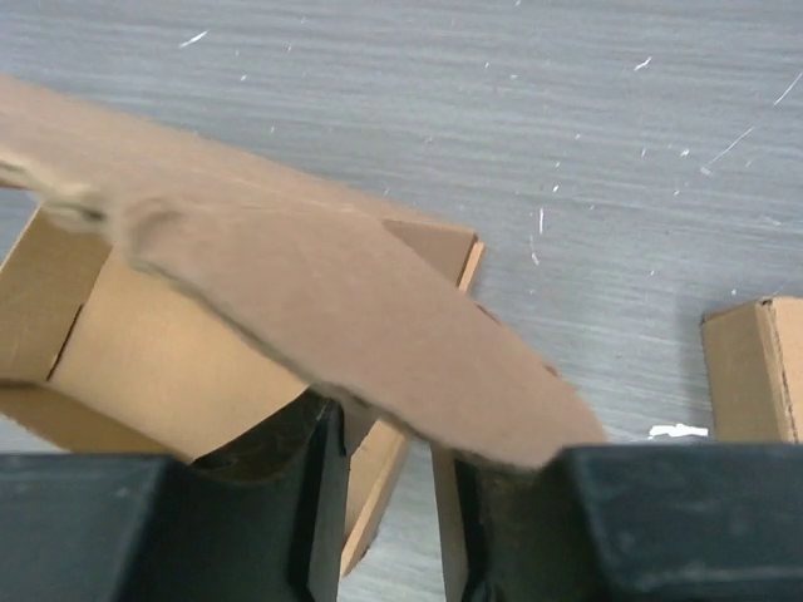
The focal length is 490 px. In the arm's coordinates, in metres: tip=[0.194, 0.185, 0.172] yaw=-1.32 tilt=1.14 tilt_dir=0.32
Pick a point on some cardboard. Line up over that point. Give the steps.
Cardboard: at (750, 339)
Going straight down, the gripper lands at: (427, 403)
Error right in the picture ~ 0.166 m
Error up in the picture ~ 0.028 m
Picture right, in the arm's axes = (cos(yaw), sin(yaw)) = (cos(-1.32), sin(-1.32)) = (0.248, -0.969)
Picture up, in the arm's axes = (-sin(yaw), cos(yaw)) = (0.969, 0.248)
Move = error right * picture right + error up * picture up = 0.166 * (0.248, -0.969) + 0.028 * (0.969, 0.248) = (0.068, -0.154) m
Goal = tip + move = (0.194, 0.185) + (0.068, -0.154) = (0.262, 0.031) m
Length of the move = sqrt(0.068**2 + (-0.154)**2) = 0.168 m
Lined up already (within 0.02 m)? 0.168 >= 0.02, so no
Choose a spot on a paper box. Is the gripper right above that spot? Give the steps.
Paper box: at (116, 364)
Going straight down, the gripper lands at: (427, 403)
Error right in the picture ~ -0.214 m
Error up in the picture ~ 0.028 m
Picture right, in the arm's axes = (cos(yaw), sin(yaw)) = (cos(-1.32), sin(-1.32)) = (0.248, -0.969)
Picture up, in the arm's axes = (-sin(yaw), cos(yaw)) = (0.969, 0.248)
Move = error right * picture right + error up * picture up = -0.214 * (0.248, -0.969) + 0.028 * (0.969, 0.248) = (-0.026, 0.214) m
Goal = tip + move = (0.194, 0.185) + (-0.026, 0.214) = (0.168, 0.399) m
Length of the move = sqrt((-0.026)**2 + 0.214**2) = 0.216 m
Lined up (within 0.02 m)? 0.216 >= 0.02, so no
